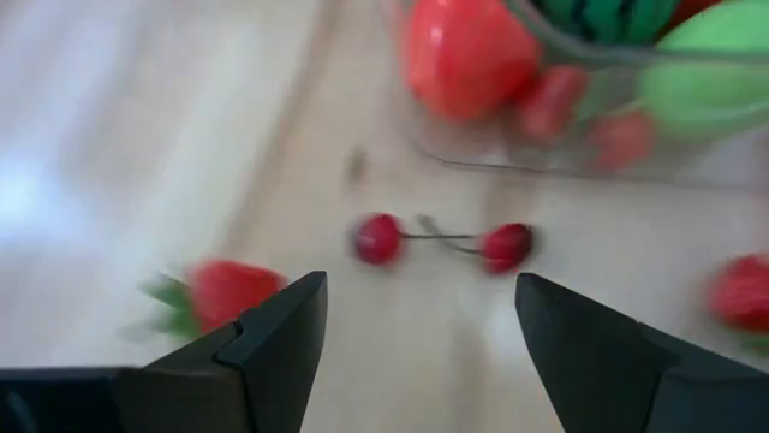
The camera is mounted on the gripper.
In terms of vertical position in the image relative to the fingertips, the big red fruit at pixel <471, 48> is further up.
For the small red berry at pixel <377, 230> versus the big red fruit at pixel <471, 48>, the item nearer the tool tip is the small red berry.
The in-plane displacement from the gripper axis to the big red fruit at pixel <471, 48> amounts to 21 millimeters right and 66 millimeters up.
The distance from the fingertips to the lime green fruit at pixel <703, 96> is 130 millimeters.
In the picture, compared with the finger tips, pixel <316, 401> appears lower.
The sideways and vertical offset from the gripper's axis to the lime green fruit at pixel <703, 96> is 107 millimeters right and 50 millimeters up.
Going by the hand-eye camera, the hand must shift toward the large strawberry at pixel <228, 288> down.
